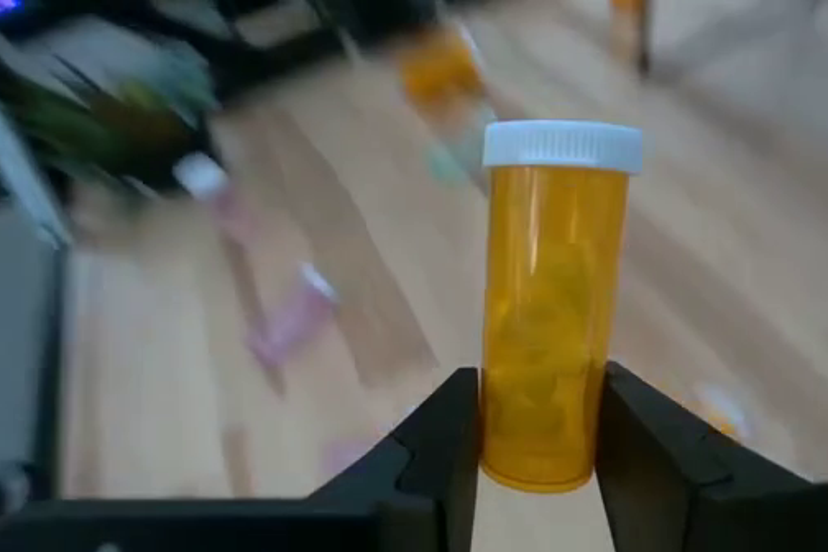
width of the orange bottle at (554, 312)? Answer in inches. 0.9
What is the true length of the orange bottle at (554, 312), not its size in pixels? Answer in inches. 2.5
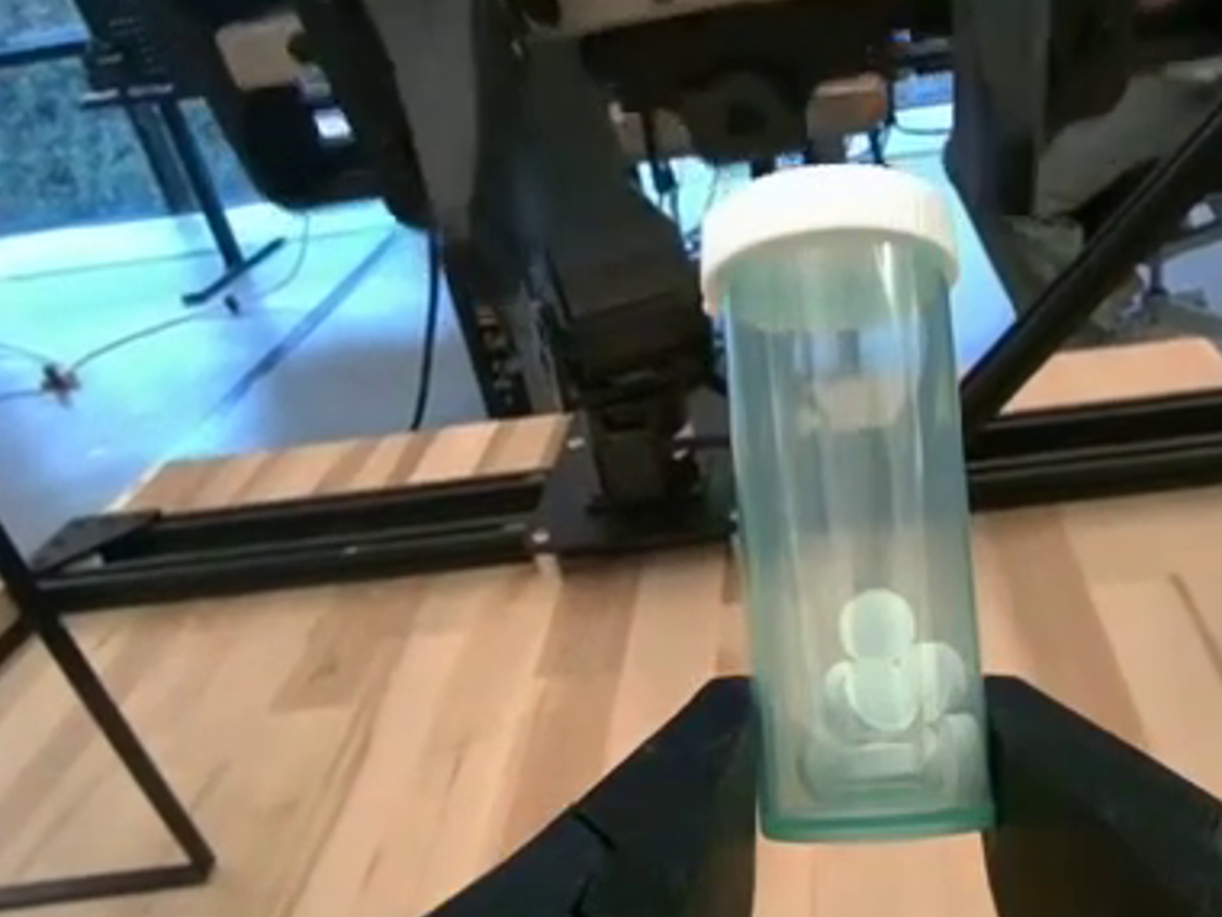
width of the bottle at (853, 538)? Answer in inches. 0.9
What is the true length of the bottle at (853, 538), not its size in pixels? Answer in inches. 2.6
